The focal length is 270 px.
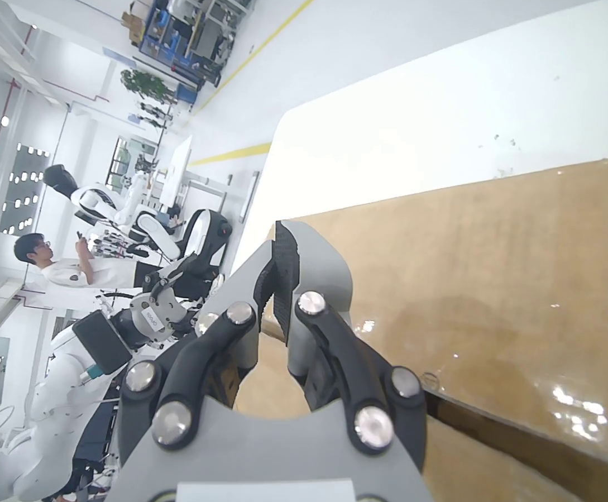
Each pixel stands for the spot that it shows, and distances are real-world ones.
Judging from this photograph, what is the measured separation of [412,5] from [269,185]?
137.4cm

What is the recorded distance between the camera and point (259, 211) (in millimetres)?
769

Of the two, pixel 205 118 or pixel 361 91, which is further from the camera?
pixel 205 118

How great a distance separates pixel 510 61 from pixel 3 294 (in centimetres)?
900.6

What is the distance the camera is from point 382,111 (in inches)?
17.85

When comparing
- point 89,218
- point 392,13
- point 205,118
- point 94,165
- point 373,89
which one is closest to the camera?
point 373,89

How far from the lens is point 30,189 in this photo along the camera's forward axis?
563.0 centimetres

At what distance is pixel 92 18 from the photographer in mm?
4523

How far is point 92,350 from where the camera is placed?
25.9cm

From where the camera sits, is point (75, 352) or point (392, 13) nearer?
point (75, 352)

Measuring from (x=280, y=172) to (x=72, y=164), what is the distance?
8.171 m

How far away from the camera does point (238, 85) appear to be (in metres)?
3.413

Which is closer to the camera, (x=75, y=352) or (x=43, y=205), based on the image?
(x=75, y=352)

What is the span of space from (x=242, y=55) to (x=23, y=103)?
6099 mm

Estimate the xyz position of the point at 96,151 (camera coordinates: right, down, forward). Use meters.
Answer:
(-5.465, -2.613, 6.302)

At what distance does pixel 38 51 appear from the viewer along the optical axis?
5.146 meters

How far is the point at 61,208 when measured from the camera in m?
5.955

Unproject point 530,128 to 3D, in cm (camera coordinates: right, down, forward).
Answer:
(23.8, -12.8, 27.5)

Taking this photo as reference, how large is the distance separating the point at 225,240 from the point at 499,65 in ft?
7.709

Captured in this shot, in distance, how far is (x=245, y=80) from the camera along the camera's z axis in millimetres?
3221

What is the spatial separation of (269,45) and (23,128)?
6.891 meters

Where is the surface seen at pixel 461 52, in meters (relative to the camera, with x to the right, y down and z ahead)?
(0.217, -0.273, 0.351)

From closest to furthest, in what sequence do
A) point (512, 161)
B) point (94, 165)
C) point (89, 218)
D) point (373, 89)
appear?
point (512, 161), point (373, 89), point (89, 218), point (94, 165)
